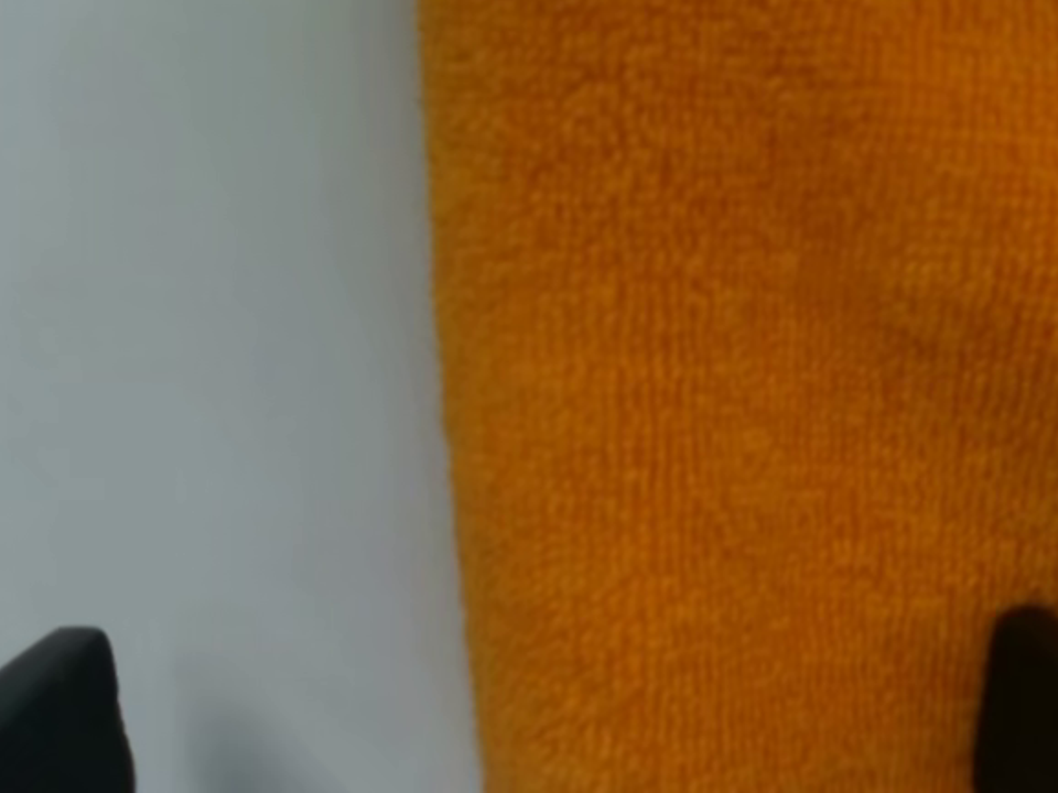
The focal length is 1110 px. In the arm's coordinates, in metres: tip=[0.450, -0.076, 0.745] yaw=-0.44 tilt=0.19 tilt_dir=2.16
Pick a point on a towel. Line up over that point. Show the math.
Towel: pixel (773, 169)
Where the gripper would land: (554, 633)
Gap right in the picture ~ 0.020 m
Gap up in the picture ~ 0.049 m
Picture right, in the arm's axes = (cos(yaw), sin(yaw)) = (cos(-0.44), sin(-0.44)) = (0.905, -0.426)
Picture up, in the arm's axes = (-sin(yaw), cos(yaw)) = (0.426, 0.905)
Move = gap right * picture right + gap up * picture up = 0.020 * (0.905, -0.426) + 0.049 * (0.426, 0.905) = (0.039, 0.036) m
Target = tip + move = (0.450, -0.076) + (0.039, 0.036) = (0.489, -0.040) m
Length of the move = sqrt(0.039**2 + 0.036**2) = 0.053 m
Lined up already (within 0.02 m)? 0.053 >= 0.02, so no
